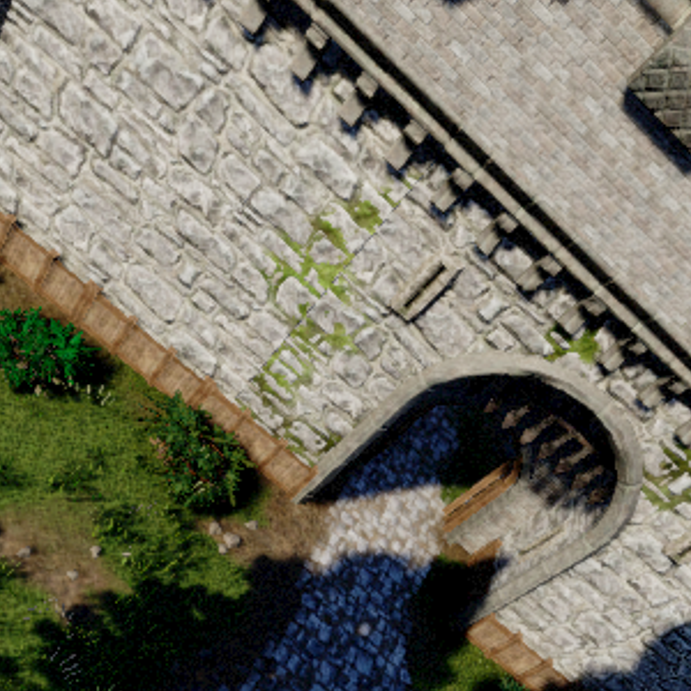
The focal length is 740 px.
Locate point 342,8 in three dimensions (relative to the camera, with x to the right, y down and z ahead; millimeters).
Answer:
(-36, -4700, 11509)

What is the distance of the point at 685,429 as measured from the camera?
12.9m

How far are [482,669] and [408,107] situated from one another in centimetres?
1237

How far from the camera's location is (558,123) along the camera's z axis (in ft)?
36.9

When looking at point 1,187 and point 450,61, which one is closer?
point 450,61

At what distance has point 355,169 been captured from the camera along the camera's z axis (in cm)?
1303

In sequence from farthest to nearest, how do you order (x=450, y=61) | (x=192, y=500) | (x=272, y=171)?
(x=192, y=500) → (x=272, y=171) → (x=450, y=61)

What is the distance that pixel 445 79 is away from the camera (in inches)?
454

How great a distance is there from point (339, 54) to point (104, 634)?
33.1 ft

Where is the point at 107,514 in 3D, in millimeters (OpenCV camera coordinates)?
(-4416, 3190, 13406)

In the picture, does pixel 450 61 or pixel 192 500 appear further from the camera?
pixel 192 500

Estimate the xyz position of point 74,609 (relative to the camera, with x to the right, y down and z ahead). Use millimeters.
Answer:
(-4515, 4425, 11813)

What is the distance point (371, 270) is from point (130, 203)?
483cm

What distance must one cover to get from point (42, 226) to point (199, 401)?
4.62 metres

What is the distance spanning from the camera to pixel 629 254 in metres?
11.7

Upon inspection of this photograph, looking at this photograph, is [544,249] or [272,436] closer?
[544,249]

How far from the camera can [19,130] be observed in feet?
48.2

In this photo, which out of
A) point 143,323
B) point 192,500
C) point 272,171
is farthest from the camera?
point 143,323

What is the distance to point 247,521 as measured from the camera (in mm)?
15295

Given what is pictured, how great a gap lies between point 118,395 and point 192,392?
1.52 metres

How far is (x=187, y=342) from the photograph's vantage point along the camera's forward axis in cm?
1569

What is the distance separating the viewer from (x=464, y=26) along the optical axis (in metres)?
11.2

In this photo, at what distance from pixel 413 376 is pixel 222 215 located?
15.2 ft
